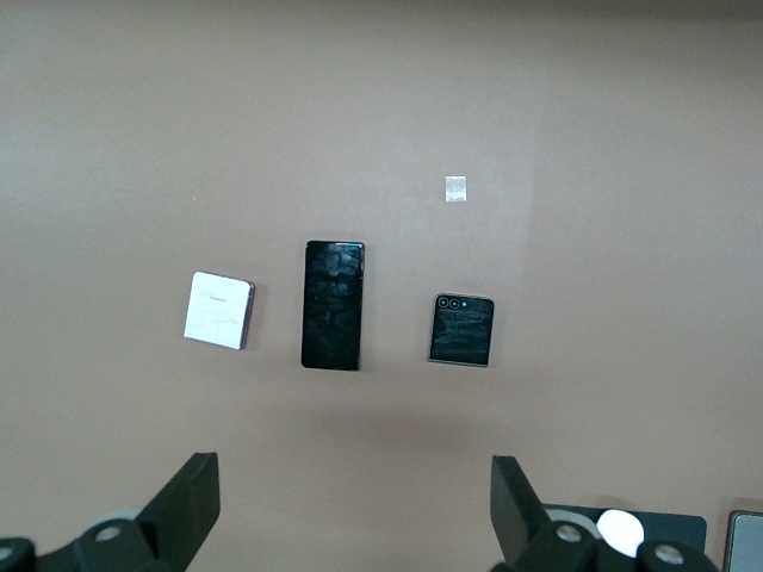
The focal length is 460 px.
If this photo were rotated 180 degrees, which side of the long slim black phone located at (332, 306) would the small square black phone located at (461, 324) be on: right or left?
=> left
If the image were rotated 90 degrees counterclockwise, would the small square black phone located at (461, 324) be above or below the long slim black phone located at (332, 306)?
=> above
